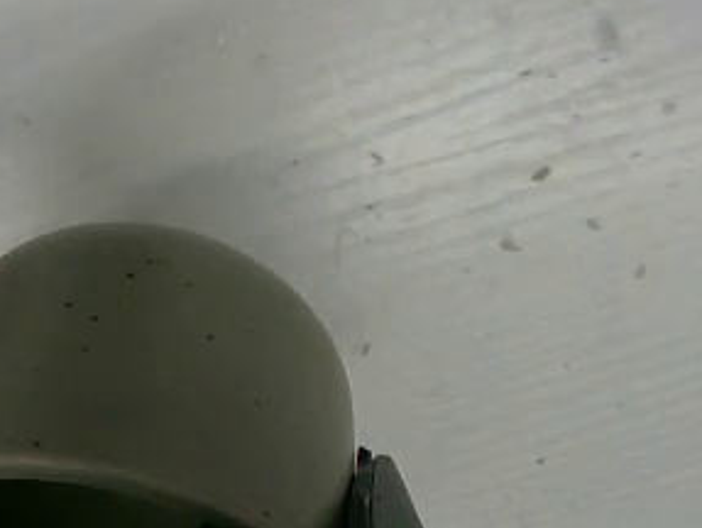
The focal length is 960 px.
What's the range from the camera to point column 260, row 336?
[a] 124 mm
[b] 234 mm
a
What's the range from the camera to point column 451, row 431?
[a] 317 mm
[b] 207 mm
b
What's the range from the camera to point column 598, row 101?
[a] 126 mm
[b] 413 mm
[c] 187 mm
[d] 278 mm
c
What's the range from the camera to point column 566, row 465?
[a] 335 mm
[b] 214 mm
b
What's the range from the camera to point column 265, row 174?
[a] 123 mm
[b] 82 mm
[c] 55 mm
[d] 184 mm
d
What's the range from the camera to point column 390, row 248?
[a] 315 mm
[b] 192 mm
b
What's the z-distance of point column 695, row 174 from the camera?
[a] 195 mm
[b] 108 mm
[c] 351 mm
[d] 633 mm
a
